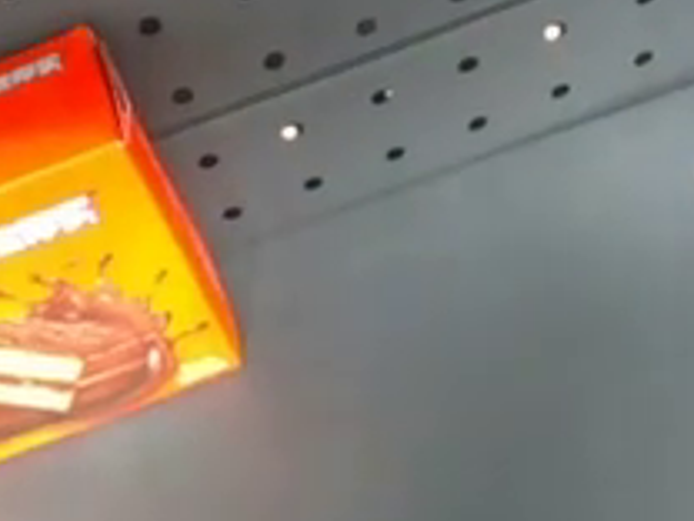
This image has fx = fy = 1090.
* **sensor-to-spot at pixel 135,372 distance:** 28.9 centimetres.
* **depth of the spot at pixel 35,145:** 22.5 centimetres.
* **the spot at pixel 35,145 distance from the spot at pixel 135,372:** 8.4 centimetres.
